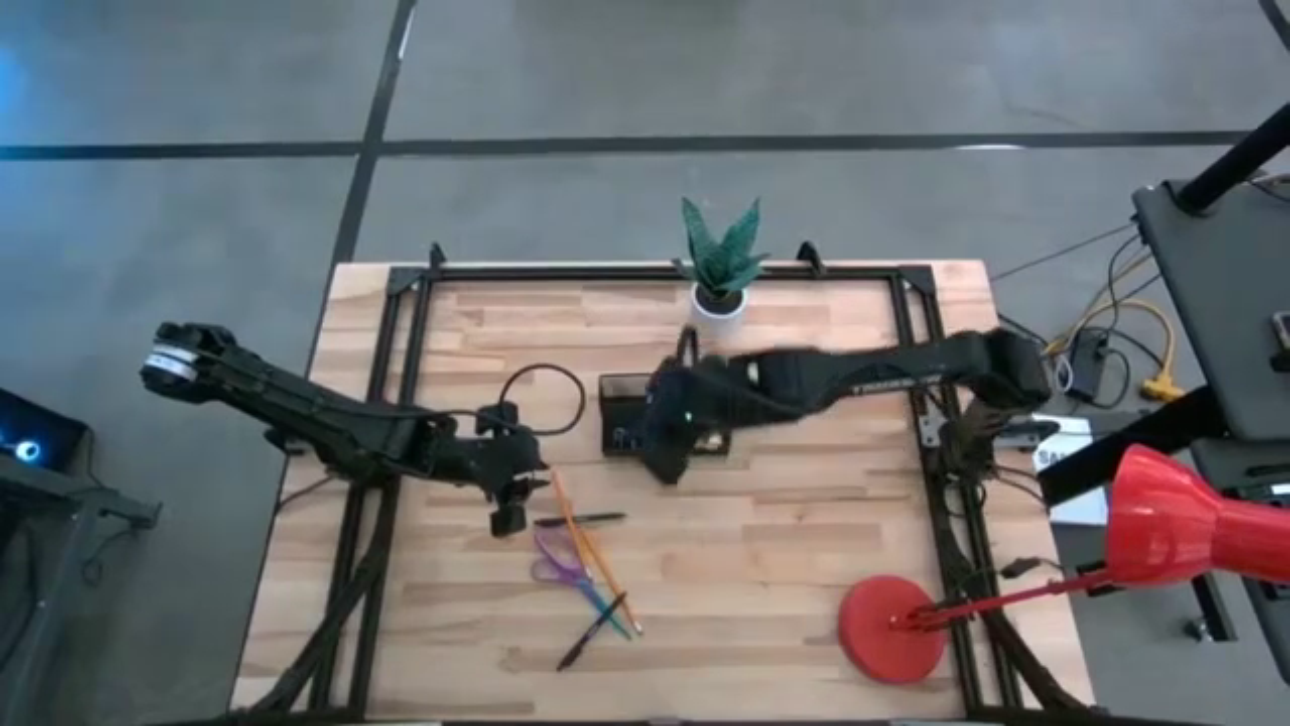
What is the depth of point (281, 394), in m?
0.711
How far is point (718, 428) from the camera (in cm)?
75.3
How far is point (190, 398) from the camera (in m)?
0.707
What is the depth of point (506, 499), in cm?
87.1
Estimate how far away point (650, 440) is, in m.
0.778
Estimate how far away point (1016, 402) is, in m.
0.652
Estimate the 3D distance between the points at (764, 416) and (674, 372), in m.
0.107
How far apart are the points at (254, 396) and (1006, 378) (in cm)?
80.6
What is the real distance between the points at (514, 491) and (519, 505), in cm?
2.2
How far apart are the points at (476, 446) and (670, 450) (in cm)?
22.9
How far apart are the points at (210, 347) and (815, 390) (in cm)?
68.2
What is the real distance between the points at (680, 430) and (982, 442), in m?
0.408
